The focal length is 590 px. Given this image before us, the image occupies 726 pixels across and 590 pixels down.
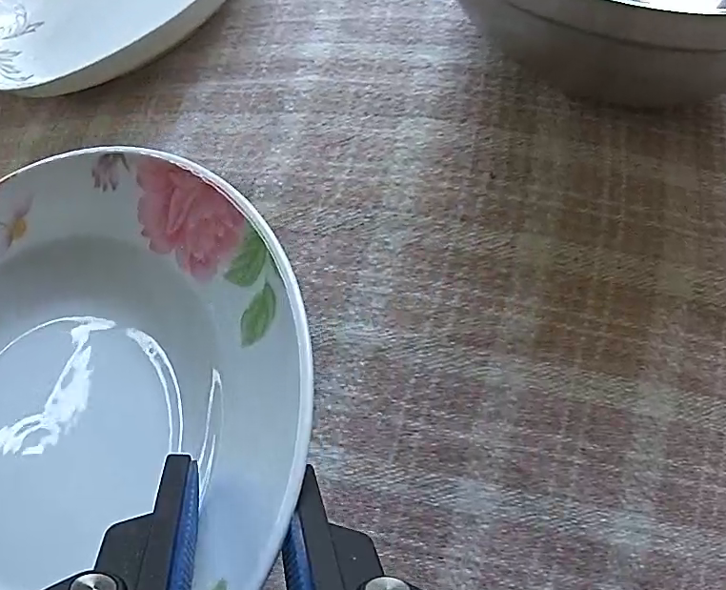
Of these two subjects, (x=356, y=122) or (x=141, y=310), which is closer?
(x=141, y=310)

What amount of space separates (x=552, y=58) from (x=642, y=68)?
1.17 inches

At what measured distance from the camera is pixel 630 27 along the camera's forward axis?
0.134m

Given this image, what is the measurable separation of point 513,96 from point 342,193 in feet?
0.247

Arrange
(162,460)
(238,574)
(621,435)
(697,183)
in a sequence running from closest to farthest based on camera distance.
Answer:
(238,574) → (162,460) → (621,435) → (697,183)

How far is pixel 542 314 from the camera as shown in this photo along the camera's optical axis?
179 millimetres

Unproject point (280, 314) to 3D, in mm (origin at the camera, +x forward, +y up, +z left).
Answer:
(125, -4, 18)

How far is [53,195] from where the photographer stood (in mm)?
168

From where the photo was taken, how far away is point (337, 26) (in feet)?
0.788

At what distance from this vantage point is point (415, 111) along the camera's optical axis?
0.212m

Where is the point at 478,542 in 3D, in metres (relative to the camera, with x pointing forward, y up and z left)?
(0.158, -0.070, -0.036)

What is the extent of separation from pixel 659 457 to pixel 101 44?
31.4cm

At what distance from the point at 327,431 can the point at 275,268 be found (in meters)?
0.069

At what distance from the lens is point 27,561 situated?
0.134 m

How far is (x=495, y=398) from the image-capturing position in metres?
0.173

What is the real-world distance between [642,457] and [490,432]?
4.9 centimetres

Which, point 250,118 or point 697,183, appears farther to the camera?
point 250,118

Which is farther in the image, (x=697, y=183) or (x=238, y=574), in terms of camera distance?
(x=697, y=183)

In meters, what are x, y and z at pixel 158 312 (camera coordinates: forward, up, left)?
(0.156, -0.005, 0.056)

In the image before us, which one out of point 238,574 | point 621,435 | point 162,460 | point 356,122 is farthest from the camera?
point 356,122

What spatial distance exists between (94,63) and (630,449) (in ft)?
0.817

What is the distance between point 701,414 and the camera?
15.9cm

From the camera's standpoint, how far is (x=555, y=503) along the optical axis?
15.8 cm
